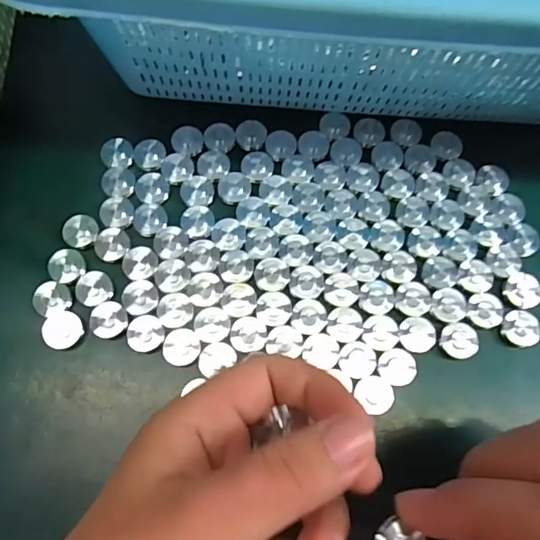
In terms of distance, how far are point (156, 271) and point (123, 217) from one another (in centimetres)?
3.1

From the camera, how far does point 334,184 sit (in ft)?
0.757

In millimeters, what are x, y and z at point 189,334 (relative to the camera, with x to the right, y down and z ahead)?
(-34, 27, 205)

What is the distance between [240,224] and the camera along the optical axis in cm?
22.0

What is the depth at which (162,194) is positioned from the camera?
22.7cm

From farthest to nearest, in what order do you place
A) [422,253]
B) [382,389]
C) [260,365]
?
[422,253] → [382,389] → [260,365]

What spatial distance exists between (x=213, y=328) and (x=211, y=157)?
0.082 m

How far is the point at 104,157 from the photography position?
0.230 m

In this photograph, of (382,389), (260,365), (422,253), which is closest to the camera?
(260,365)

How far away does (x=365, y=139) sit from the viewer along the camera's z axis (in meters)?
0.238

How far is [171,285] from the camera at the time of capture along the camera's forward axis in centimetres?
21.1

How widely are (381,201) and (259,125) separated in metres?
0.070

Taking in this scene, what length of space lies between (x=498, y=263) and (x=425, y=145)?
6.6 centimetres

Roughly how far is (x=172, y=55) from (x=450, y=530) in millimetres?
202

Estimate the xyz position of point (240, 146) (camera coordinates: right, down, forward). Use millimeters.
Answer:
(-14, -60, 238)

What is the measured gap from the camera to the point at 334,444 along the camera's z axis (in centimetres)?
12.9

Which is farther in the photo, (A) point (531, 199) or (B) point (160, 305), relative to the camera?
(A) point (531, 199)

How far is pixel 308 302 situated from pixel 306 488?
9.8 centimetres

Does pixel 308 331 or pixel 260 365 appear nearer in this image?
pixel 260 365

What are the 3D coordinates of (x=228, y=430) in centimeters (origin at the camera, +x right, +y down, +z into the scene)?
(-1.3, 4.9, 15.0)

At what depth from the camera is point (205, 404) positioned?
0.149 m

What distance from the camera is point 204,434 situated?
14.5 centimetres

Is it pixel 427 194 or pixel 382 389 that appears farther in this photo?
pixel 427 194
